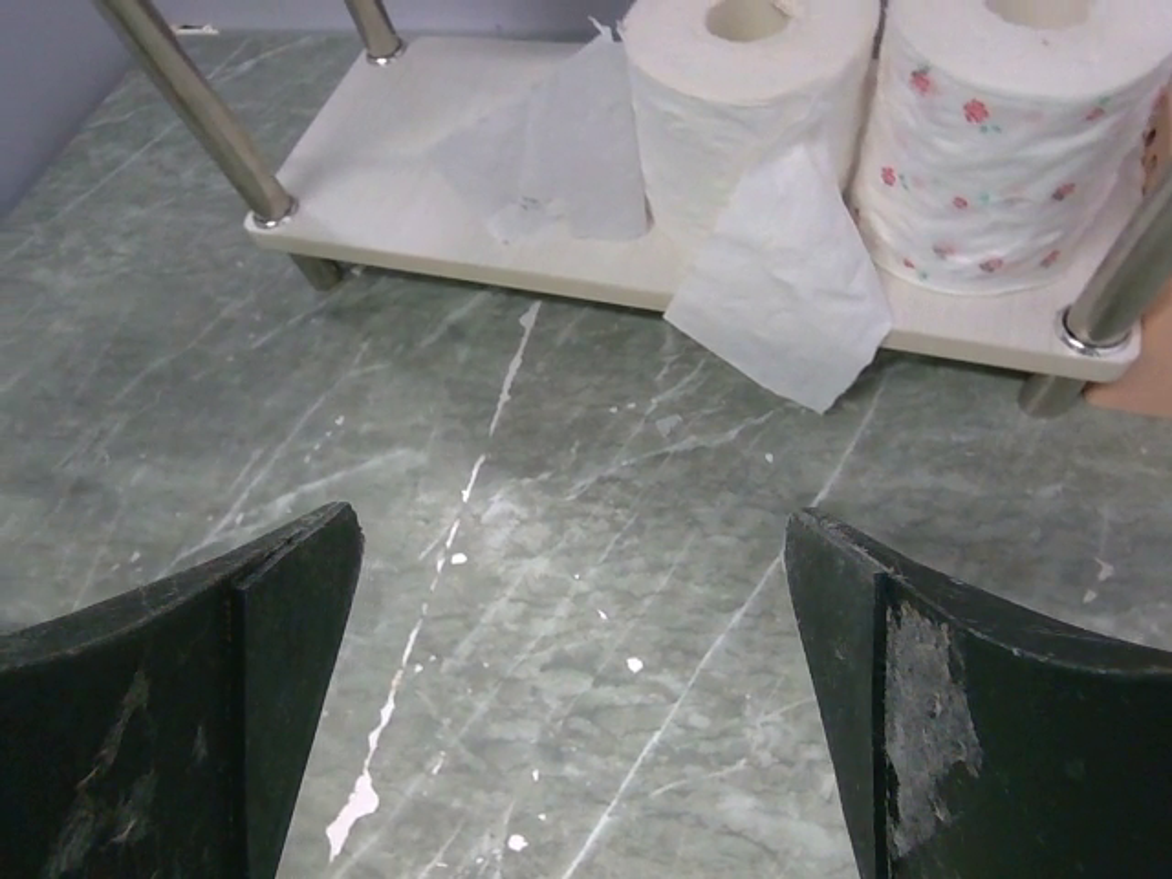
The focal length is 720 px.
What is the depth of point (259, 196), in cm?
43.5
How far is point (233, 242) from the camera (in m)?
0.549
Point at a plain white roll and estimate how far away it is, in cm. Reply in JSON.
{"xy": [738, 81], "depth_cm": 29.5}
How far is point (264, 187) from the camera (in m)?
0.433
